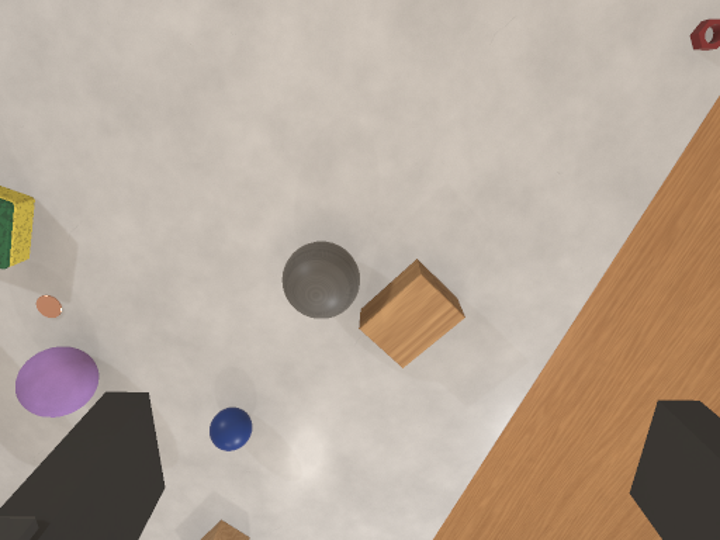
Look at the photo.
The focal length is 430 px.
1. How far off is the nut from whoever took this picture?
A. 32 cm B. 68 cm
A
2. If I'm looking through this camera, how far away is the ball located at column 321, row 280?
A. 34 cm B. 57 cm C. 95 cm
A
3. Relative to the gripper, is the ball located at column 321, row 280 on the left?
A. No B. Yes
B
